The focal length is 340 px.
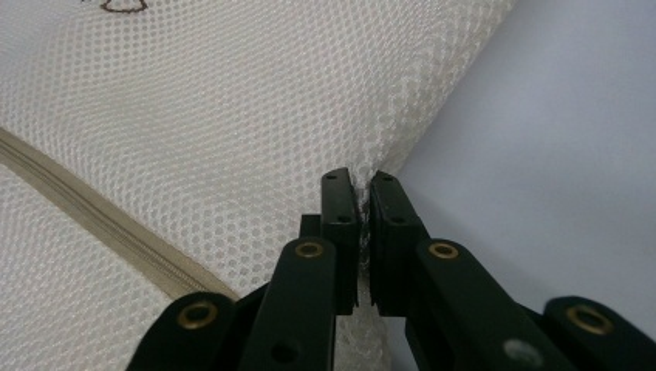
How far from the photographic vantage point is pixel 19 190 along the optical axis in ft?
0.603

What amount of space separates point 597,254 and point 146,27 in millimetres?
252

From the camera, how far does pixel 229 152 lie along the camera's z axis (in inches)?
6.26

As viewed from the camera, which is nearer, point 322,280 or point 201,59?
point 322,280

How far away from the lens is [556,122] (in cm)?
13.3

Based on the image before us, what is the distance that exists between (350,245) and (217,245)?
0.070 metres

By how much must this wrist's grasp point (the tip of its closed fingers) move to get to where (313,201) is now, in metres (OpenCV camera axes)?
(-0.014, -0.002, 0.023)

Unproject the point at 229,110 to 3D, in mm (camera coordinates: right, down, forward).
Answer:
(-49, -38, 169)

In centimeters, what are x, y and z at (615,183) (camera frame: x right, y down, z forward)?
(10.6, -0.1, 12.2)

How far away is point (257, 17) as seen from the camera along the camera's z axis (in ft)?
0.626

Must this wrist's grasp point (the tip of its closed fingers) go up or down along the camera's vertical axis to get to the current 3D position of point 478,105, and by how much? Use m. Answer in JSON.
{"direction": "up", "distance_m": 0.043}

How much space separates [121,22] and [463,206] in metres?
0.221

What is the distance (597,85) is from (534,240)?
67mm

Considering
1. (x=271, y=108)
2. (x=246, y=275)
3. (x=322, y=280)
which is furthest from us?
(x=271, y=108)

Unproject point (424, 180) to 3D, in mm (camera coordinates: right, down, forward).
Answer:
(41, -3, 141)

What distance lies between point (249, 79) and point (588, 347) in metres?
0.175

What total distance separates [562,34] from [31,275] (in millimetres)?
272

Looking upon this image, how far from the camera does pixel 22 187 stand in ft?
0.603

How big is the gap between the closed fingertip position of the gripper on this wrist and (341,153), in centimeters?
3.6

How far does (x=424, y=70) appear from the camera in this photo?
0.115 meters

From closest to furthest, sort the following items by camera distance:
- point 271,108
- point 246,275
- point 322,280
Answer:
point 322,280 < point 246,275 < point 271,108

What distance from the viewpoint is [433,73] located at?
116 millimetres

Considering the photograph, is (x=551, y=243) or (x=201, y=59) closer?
(x=551, y=243)

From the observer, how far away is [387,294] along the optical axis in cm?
7.9

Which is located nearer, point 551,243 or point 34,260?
point 551,243

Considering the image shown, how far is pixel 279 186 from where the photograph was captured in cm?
14.1

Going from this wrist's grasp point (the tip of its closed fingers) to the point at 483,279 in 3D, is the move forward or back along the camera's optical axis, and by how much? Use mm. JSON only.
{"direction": "back", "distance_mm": 51}
